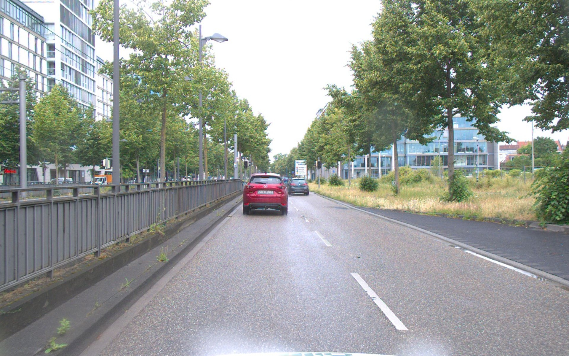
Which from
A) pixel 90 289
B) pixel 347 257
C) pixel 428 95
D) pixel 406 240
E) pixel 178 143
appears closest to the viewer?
pixel 90 289

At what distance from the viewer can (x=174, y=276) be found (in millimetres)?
7394

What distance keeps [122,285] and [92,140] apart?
2795 inches

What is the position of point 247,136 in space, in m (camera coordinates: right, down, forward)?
(-4.37, -3.92, 50.32)

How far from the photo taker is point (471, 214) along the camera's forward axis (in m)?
16.3

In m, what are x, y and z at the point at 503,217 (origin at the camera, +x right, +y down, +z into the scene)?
(6.64, 1.25, 14.78)

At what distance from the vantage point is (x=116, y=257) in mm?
6825

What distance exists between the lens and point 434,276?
24.6 feet

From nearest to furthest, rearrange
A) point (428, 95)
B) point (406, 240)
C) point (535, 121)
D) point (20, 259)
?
point (20, 259) < point (406, 240) < point (535, 121) < point (428, 95)

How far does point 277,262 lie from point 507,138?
1824 cm

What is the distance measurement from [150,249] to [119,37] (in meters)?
3.57

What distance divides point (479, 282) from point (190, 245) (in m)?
5.56

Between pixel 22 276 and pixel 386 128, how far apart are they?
30.8 metres

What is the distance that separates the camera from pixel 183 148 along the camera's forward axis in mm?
71394

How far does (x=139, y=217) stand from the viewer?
869 centimetres

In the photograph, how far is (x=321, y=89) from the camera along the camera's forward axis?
33500mm

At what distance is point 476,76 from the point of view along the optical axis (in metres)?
20.4

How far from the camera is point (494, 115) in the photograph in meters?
22.8

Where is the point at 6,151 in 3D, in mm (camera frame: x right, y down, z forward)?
(-28699, -2257, 48495)

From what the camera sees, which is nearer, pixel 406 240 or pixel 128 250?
pixel 128 250

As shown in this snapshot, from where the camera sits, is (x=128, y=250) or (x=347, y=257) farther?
(x=347, y=257)

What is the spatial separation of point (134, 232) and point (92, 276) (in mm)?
2454
